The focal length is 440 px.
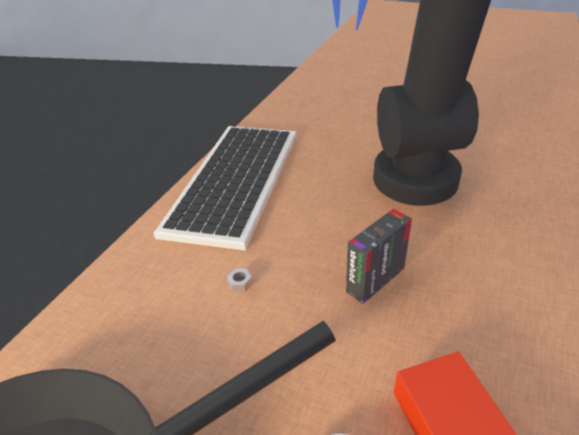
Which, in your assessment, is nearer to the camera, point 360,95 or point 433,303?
point 433,303

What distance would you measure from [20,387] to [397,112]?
20.04 inches

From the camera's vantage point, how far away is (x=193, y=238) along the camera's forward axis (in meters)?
0.595

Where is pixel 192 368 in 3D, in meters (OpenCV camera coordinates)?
(-0.099, 0.155, 0.458)

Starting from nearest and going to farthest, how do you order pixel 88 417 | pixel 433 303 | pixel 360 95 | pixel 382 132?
pixel 88 417 < pixel 433 303 < pixel 382 132 < pixel 360 95

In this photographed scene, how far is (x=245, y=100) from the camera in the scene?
2.876 m

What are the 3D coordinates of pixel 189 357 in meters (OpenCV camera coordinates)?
(-0.104, 0.147, 0.468)

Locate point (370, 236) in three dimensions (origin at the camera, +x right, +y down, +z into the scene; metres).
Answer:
(0.087, 0.021, 0.473)

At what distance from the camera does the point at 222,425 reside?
0.411 metres

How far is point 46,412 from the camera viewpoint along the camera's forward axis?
0.420 metres

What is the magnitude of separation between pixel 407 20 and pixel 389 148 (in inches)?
34.18

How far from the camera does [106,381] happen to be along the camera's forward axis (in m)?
0.405

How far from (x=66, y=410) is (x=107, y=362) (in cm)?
6.0

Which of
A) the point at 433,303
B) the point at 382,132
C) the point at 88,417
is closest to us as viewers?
the point at 88,417

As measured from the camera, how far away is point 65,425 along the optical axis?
0.417 metres

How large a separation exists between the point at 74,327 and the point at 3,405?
109mm

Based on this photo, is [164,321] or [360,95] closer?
[164,321]

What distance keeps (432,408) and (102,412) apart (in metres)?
0.296

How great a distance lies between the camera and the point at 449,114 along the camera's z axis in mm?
569

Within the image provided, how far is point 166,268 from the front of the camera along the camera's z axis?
0.571m

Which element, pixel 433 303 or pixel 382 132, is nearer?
pixel 433 303

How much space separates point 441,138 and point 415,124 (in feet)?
0.149

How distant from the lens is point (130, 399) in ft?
1.284
